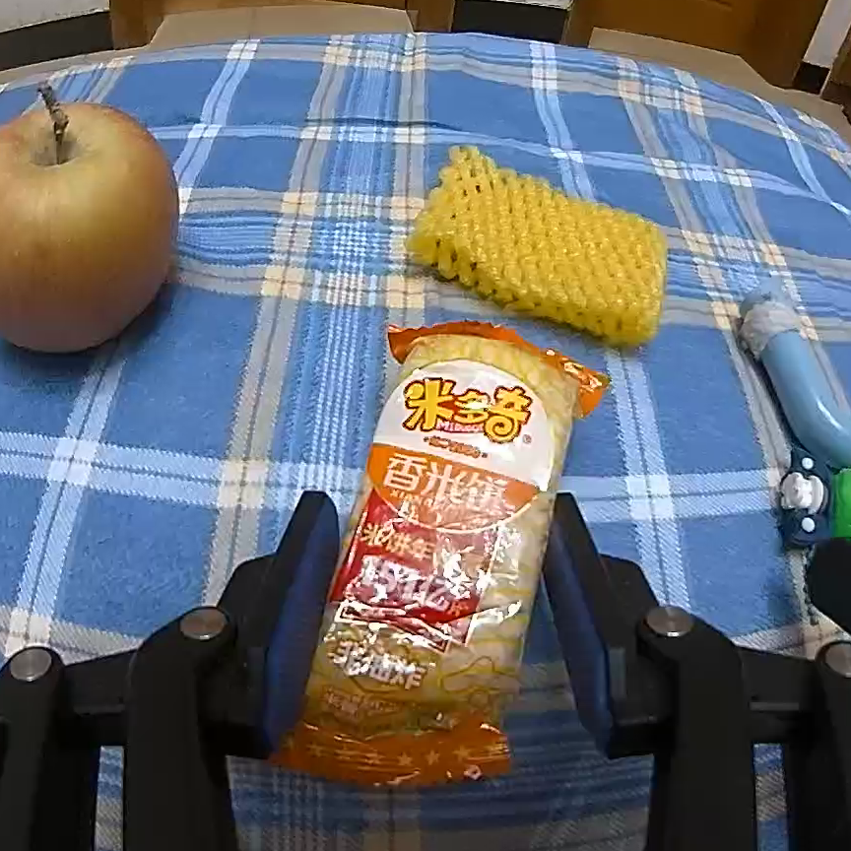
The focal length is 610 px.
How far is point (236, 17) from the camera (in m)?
1.560
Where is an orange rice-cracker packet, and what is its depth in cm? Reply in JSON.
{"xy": [411, 686], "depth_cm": 9.0}
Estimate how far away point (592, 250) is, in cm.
18.4
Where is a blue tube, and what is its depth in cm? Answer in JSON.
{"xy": [843, 441], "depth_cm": 15.2}
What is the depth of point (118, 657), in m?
0.072
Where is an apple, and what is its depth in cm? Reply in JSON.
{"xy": [66, 197], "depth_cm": 11.9}
